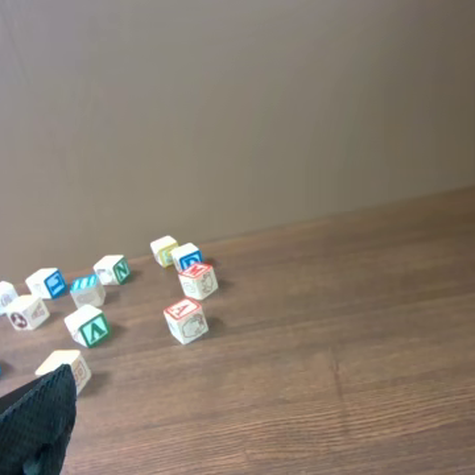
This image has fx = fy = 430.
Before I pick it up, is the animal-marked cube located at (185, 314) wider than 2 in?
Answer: no
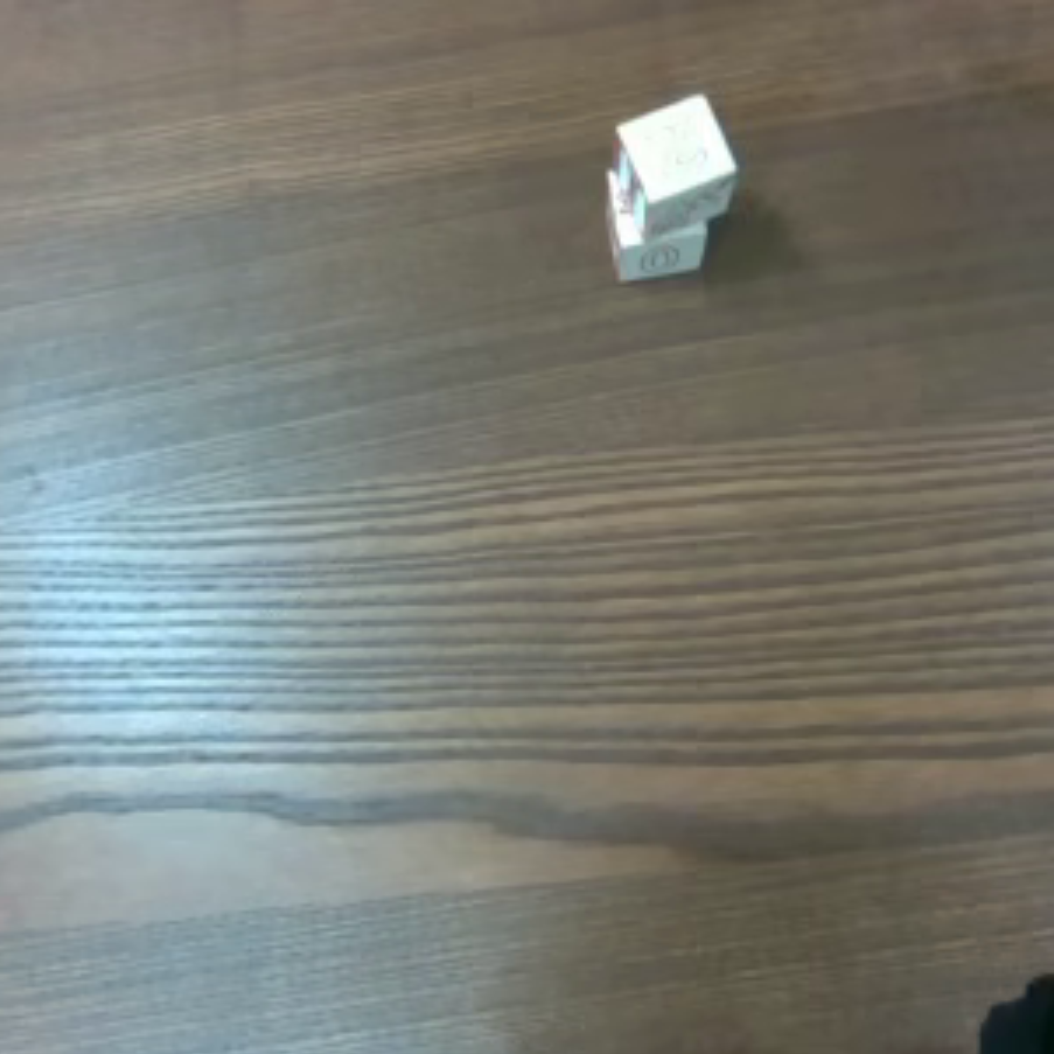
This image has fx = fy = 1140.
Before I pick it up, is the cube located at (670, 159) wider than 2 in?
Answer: no
